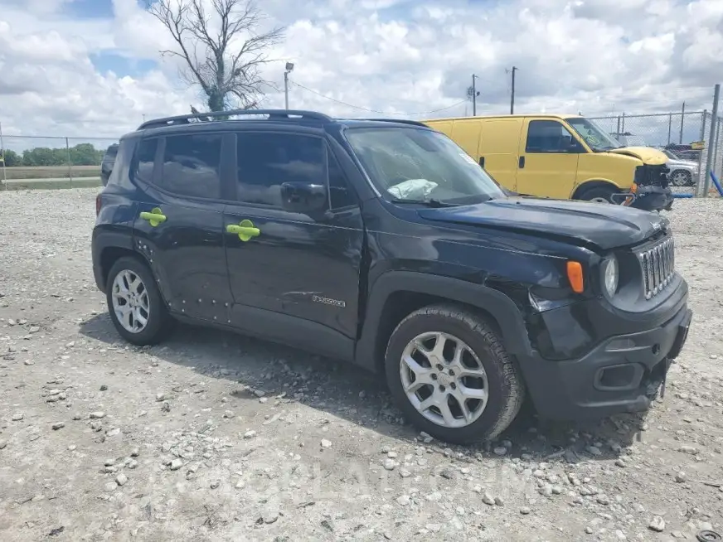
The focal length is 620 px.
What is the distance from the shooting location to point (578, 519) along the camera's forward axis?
112 inches

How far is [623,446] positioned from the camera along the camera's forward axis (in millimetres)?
3488

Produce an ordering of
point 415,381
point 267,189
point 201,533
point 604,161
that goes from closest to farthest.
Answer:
point 201,533 → point 415,381 → point 267,189 → point 604,161

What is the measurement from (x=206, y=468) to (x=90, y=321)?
3352mm

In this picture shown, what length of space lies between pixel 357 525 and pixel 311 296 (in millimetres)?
1591

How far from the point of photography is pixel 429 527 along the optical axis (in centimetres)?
281

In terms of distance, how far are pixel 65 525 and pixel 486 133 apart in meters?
9.70

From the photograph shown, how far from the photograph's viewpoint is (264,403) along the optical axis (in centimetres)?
411

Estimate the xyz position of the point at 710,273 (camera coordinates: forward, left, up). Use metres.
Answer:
(7.34, -4.14, -0.03)

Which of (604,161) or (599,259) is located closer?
(599,259)

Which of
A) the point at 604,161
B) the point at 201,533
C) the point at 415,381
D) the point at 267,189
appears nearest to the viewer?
the point at 201,533

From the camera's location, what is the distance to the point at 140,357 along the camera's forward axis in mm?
5063

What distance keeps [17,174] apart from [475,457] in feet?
116

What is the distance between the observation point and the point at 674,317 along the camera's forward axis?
3470 mm

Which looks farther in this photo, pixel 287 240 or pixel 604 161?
pixel 604 161

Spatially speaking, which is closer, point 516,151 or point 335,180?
point 335,180

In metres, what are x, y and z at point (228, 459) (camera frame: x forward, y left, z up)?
(3.41, 0.73, -1.04)

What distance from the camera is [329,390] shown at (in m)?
4.30

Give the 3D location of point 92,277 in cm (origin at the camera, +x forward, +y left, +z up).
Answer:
(783, 341, -8)

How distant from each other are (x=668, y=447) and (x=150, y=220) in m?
3.99

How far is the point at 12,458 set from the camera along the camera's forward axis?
3473 millimetres

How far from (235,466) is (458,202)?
81.7 inches

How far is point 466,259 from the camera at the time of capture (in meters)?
3.32
